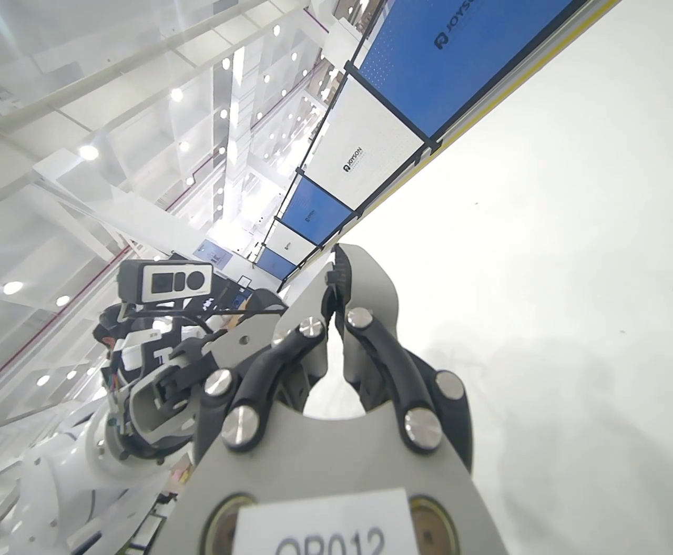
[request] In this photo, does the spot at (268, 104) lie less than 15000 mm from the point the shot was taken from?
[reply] yes
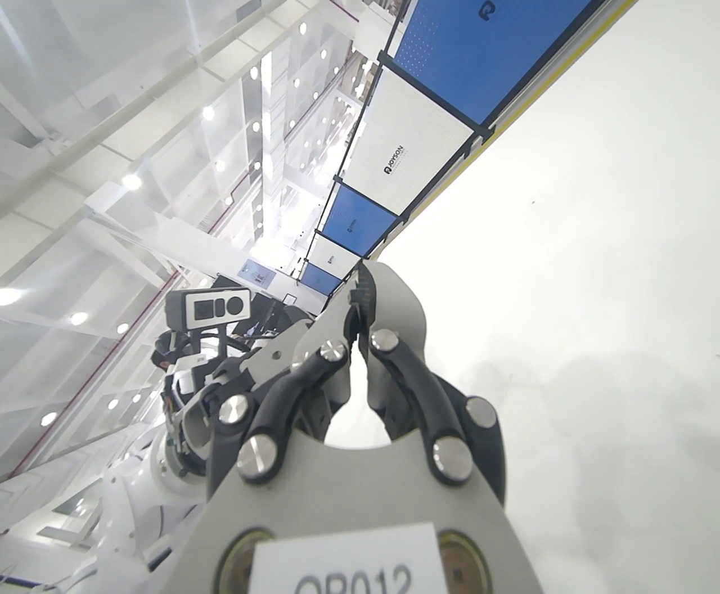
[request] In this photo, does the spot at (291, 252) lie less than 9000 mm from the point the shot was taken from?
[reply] yes
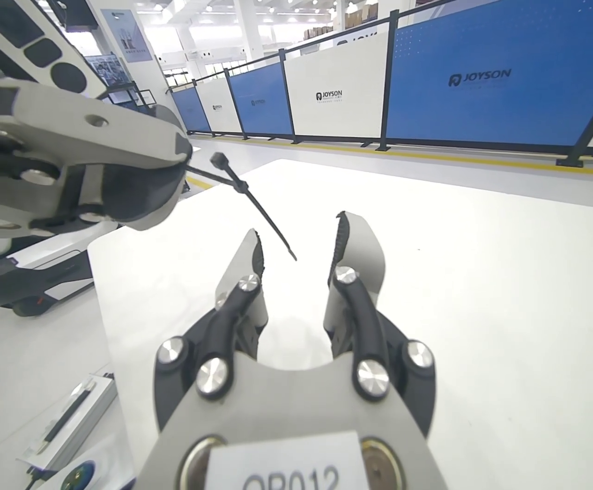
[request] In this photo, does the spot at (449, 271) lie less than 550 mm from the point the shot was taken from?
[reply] yes
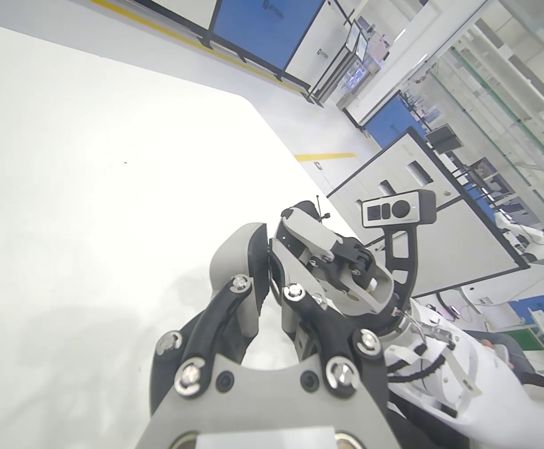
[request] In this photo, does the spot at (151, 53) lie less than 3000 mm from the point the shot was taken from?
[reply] yes
